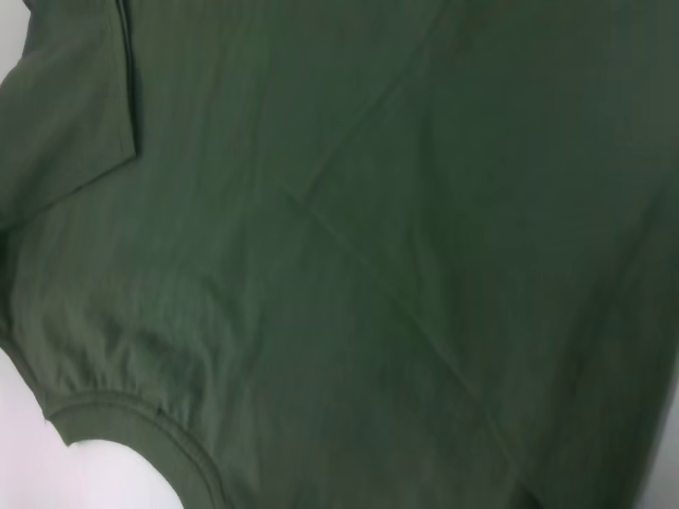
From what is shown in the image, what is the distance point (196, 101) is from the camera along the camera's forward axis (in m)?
0.348

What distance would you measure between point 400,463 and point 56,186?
0.312m

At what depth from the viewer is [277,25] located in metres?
0.314

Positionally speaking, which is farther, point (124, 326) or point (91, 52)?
point (91, 52)

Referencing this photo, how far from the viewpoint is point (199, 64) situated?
0.350m

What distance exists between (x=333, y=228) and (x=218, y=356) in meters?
0.091

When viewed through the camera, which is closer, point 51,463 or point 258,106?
point 258,106

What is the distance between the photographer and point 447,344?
23.3 cm

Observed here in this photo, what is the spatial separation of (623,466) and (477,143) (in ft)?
0.385

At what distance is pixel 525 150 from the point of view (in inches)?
8.79

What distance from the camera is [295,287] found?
0.285 metres

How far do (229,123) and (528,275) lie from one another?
0.590ft

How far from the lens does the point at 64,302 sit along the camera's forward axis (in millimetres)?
409

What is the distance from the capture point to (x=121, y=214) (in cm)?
38.1

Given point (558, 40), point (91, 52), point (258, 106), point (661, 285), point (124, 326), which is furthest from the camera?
point (91, 52)

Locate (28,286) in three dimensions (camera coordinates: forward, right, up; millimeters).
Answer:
(447, -219, -21)

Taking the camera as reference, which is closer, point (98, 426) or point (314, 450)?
point (314, 450)

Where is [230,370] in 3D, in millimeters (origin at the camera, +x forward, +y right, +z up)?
(304, -54, -54)

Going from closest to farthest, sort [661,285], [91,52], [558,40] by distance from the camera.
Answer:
[661,285], [558,40], [91,52]

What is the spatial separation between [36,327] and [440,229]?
313 millimetres

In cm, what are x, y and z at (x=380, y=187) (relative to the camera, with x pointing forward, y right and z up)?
(26.1, 1.4, 2.8)

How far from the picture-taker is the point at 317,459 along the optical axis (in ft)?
0.867

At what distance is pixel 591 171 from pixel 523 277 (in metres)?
0.041
